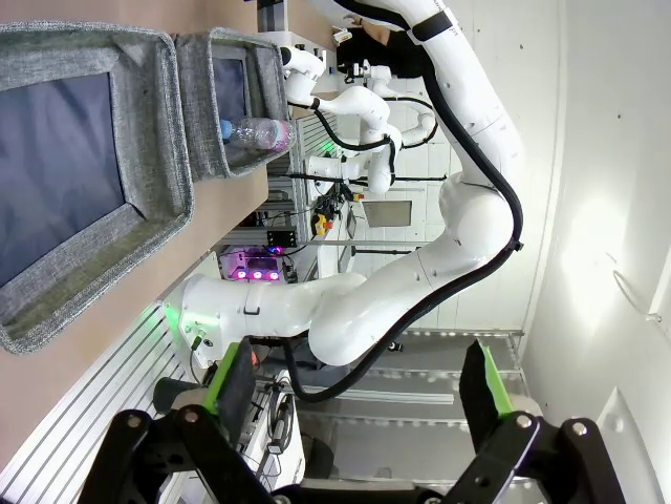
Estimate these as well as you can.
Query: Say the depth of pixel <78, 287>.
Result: 32.3 cm
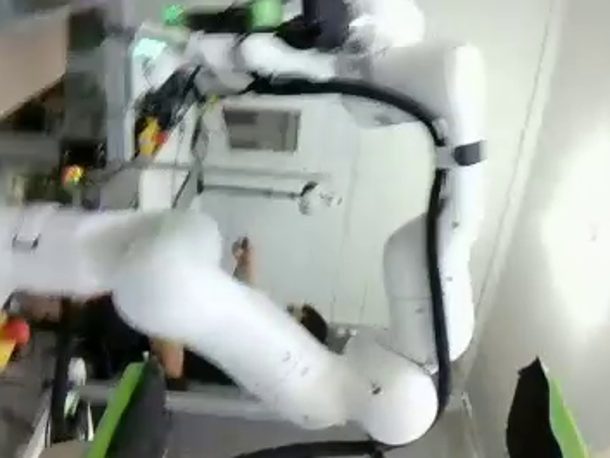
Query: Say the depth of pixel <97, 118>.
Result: 159.5 cm
